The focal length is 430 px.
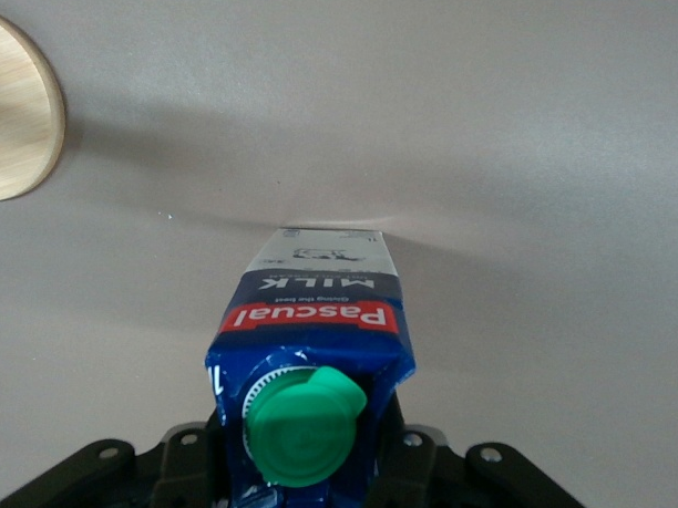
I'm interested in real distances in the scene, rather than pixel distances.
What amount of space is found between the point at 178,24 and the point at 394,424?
0.886 feet

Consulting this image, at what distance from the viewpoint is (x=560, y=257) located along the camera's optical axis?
308 millimetres

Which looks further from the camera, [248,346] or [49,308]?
[49,308]

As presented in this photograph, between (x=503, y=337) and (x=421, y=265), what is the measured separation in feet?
0.28

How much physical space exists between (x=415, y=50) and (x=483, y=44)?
4.3cm

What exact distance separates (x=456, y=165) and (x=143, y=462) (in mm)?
251

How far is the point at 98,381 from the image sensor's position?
0.34m

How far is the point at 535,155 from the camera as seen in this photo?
11.41 inches

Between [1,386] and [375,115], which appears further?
[1,386]

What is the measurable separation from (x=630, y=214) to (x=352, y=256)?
8.56 inches

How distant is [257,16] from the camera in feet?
0.88

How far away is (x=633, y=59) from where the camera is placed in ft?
0.90

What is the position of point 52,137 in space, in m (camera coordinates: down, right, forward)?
(-0.077, -0.189, 0.281)

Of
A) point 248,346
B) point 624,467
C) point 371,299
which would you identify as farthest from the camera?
point 624,467

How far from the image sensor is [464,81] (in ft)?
0.91

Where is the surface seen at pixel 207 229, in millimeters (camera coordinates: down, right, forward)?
(-17, -93, 304)

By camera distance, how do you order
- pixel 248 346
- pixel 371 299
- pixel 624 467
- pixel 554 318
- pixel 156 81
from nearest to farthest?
pixel 248 346 → pixel 371 299 → pixel 156 81 → pixel 554 318 → pixel 624 467

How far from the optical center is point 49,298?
31.8 cm

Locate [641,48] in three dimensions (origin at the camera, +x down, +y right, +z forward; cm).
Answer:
(-13.1, 19.3, 27.3)

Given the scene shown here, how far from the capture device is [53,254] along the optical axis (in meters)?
0.31

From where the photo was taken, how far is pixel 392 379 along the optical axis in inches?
4.77

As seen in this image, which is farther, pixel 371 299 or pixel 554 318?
pixel 554 318

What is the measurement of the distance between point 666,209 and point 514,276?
113mm
